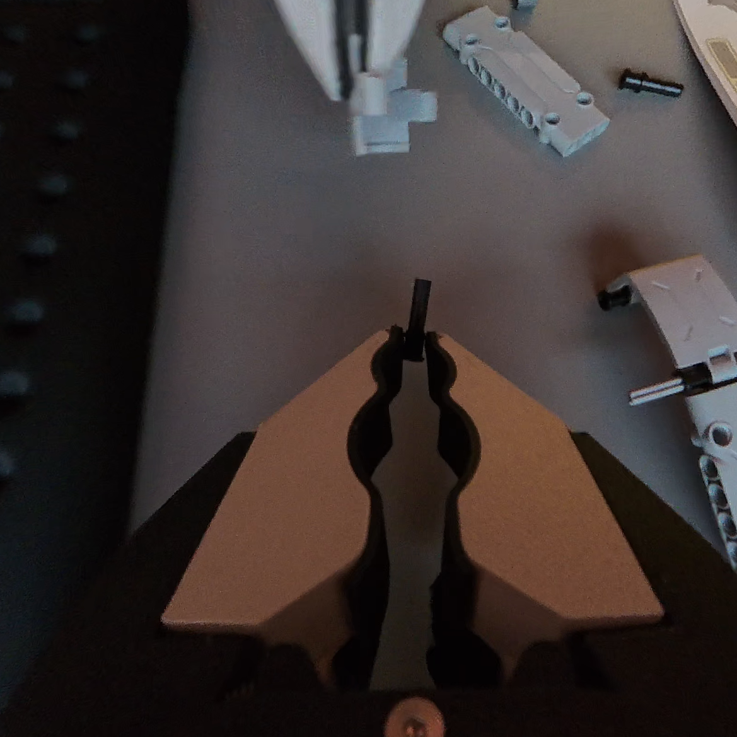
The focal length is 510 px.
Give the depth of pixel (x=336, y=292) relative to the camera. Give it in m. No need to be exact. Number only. 0.17
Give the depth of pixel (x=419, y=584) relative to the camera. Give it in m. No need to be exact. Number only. 0.14
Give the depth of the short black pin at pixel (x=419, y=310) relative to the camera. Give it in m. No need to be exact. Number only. 0.14
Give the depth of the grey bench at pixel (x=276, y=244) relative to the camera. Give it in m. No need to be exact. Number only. 0.18
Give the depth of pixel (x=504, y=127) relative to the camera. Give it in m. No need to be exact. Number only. 0.19
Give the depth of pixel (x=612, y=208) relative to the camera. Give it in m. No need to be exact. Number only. 0.18
